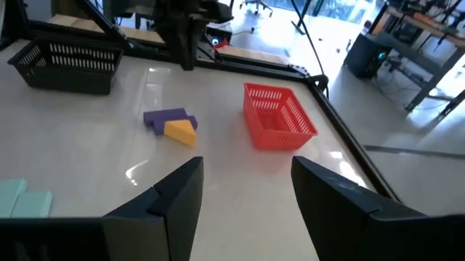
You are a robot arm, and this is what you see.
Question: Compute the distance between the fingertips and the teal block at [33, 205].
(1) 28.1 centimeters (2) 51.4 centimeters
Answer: 1

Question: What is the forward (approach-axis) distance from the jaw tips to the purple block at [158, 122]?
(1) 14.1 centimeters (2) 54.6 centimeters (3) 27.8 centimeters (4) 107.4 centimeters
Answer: 3

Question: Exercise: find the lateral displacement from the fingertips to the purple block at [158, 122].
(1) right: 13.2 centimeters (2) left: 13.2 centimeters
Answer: 2

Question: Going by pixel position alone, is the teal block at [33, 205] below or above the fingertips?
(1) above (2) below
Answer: 2

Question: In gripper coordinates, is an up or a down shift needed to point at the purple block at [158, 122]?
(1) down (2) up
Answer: 1

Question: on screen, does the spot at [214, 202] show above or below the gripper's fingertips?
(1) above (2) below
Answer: 2

